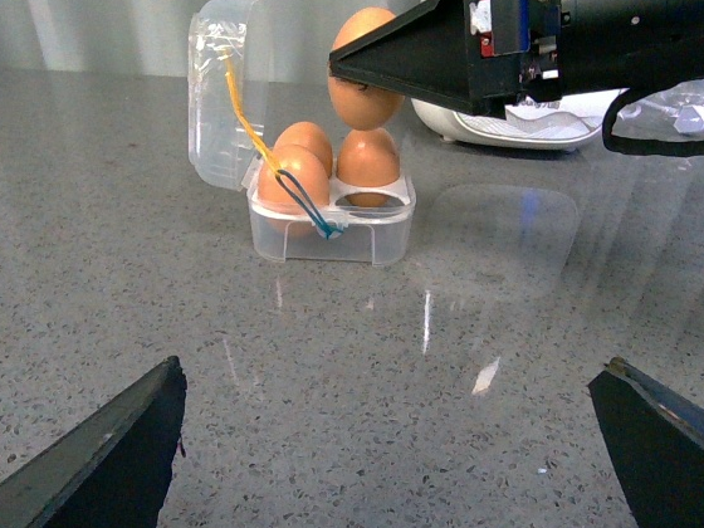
<question>Estimate the camera's range to pixel (x=634, y=380). (in mm)</question>
<answer>about 91 mm</answer>
<question>What's the spatial distance between the egg at (x=365, y=106) and pixel (x=429, y=249)? (in mm)</question>
<answer>about 103 mm</answer>
<question>Is pixel (x=441, y=132) nearer to the point the photo was taken from than the box?</question>
<answer>no</answer>
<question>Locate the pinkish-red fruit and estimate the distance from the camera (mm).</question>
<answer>I can't see the pinkish-red fruit here.</answer>
